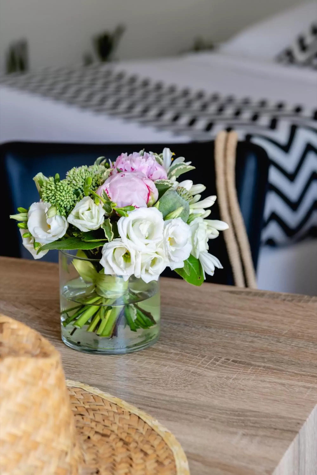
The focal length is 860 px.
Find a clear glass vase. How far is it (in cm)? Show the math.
Location: (105, 308)
Edge pixels: (60, 274), (154, 342)
Apparent size = sqrt((154 - 60)**2 + (342 - 274)**2) = 116 px
Actual size ~ 14.8 cm
Depth = focal length * actual size / apparent size = 860 * 14.8 / 116 = 109.7 cm
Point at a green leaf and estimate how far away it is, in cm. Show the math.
Location: (71, 244)
Edge pixels: (39, 248), (104, 242)
Apparent size = sqrt((104 - 39)**2 + (248 - 242)**2) = 65 px
Actual size ~ 7.7 cm
Depth = focal length * actual size / apparent size = 860 * 7.7 / 65 = 101.9 cm
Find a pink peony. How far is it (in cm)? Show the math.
Location: (130, 189)
Edge pixels: (100, 185), (158, 194)
Apparent size = sqrt((158 - 100)**2 + (194 - 185)**2) = 59 px
Actual size ~ 6.8 cm
Depth = focal length * actual size / apparent size = 860 * 6.8 / 59 = 99.1 cm
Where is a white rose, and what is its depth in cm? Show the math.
Location: (176, 242)
Edge pixels: (176, 218), (177, 268)
Apparent size = sqrt((177 - 176)**2 + (268 - 218)**2) = 50 px
Actual size ~ 5.9 cm
Depth = focal length * actual size / apparent size = 860 * 5.9 / 50 = 101.5 cm
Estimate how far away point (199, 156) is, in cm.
160.6
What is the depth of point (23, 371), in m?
0.775
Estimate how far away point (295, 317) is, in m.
1.206
